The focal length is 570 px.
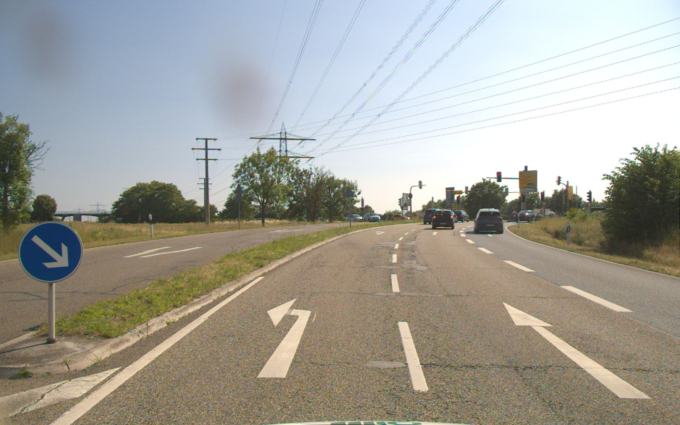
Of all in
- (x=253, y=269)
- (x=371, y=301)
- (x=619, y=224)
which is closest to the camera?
(x=371, y=301)

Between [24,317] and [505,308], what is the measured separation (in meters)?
7.11

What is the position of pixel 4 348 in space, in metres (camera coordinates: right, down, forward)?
(-3.74, 1.45, 6.26)

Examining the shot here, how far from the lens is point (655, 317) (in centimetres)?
840

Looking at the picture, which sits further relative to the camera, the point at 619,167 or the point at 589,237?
the point at 589,237

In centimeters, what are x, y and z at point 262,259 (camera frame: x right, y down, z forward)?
(-226, 132, 1566)

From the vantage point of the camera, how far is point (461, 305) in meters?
9.37

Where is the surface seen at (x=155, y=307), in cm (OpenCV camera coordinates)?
(-266, 132, 802)

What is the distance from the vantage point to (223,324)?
761 centimetres

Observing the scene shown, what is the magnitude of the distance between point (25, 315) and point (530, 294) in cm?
842

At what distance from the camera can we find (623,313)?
8.73 meters

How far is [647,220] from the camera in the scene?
23330mm

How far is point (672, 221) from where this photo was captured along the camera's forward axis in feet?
74.5

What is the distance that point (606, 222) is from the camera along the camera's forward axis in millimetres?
24672

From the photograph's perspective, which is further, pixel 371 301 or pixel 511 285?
pixel 511 285

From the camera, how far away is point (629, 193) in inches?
930

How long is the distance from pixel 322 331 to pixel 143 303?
2.88 m

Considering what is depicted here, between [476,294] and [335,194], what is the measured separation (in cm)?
6009

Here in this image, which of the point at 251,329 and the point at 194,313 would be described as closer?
the point at 251,329

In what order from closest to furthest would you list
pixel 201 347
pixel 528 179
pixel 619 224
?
pixel 201 347 → pixel 619 224 → pixel 528 179

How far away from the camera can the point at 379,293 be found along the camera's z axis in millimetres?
10536

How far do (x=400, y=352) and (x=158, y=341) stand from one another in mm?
2795

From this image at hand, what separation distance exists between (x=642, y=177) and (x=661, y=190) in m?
0.90
